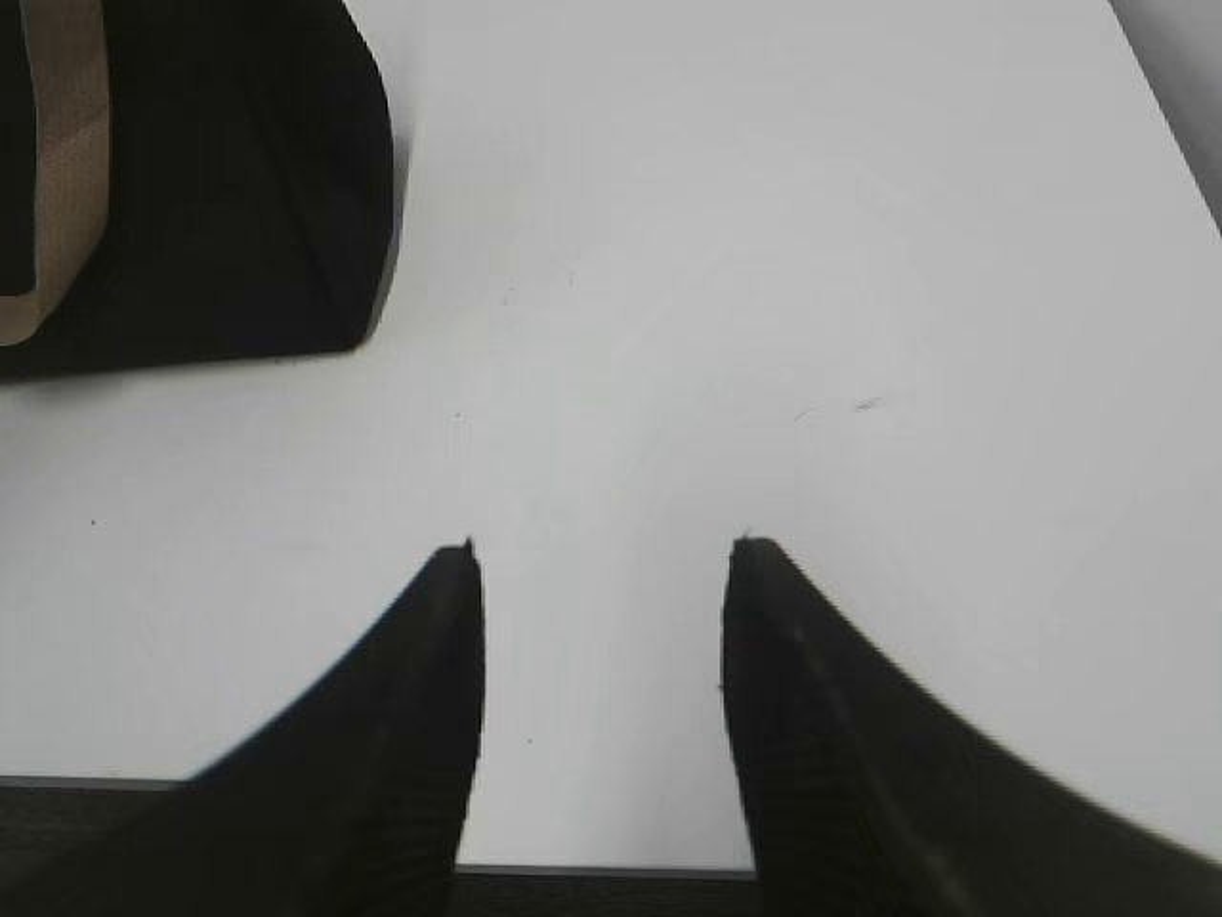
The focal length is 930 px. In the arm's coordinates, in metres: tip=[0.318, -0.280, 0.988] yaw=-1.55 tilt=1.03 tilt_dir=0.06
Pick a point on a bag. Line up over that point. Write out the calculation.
Bag: at (243, 247)
Spot straight below the gripper: (642, 878)
Offset right in the image ≈ -0.142 m
Offset up in the image ≈ 0.211 m
Image right, in the arm's axes = (cos(yaw), sin(yaw)) = (cos(-1.55), sin(-1.55)) = (0.021, -1.000)
Image up, in the arm's axes = (-sin(yaw), cos(yaw)) = (1.000, 0.021)
Move = offset right × image right + offset up × image up = -0.142 × (0.021, -1.000) + 0.211 × (1.000, 0.021) = (0.208, 0.146) m
Goal = tip + move = (0.318, -0.280) + (0.208, 0.146) = (0.526, -0.134) m
Distance to move = √(0.208² + 0.146²) = 0.254 m
Lined up to begin with (within 0.02 m)? 0.254 ≥ 0.02, so no
